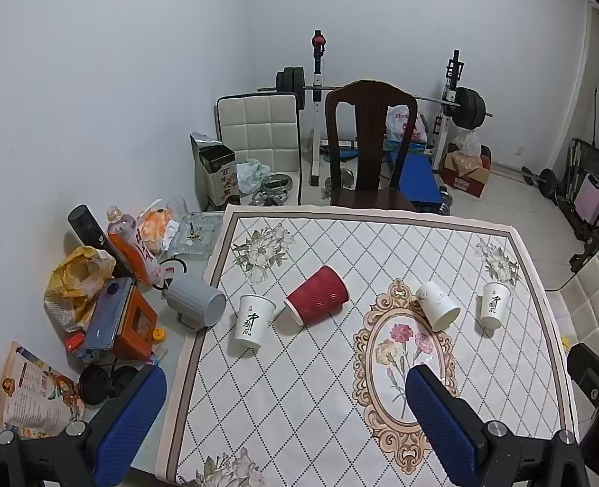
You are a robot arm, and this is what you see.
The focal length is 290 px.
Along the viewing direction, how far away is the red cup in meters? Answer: 0.544 metres
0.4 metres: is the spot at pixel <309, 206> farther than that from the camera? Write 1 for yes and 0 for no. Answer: 1
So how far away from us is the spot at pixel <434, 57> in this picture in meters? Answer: 1.777 metres
